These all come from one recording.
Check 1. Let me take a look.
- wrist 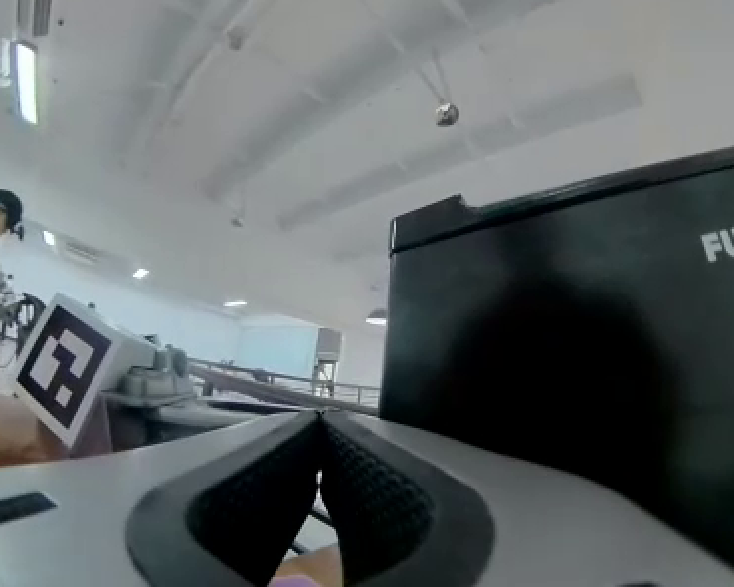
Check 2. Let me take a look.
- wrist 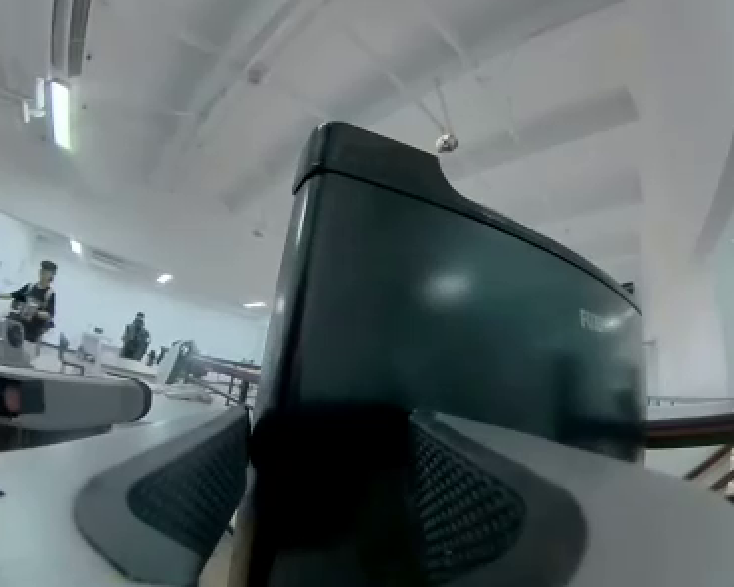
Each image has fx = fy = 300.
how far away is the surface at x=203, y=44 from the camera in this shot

Roughly 1.84 m.

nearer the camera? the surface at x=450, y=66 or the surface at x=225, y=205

The surface at x=450, y=66.

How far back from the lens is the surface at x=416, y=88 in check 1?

Roughly 2.56 m.

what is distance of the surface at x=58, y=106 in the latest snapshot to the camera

Roughly 1.60 m.

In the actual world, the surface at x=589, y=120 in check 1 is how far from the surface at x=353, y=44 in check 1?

Roughly 2.54 m.

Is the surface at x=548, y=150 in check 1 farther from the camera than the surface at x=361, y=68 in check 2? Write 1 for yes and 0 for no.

1

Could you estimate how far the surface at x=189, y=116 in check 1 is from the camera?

Roughly 2.73 m.

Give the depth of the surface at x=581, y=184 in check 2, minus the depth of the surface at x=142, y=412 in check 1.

3.41 m.

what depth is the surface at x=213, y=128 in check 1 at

Roughly 2.96 m.

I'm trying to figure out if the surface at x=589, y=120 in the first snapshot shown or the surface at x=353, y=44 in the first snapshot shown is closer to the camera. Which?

The surface at x=353, y=44 in the first snapshot shown.

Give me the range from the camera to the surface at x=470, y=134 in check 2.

Roughly 3.15 m.

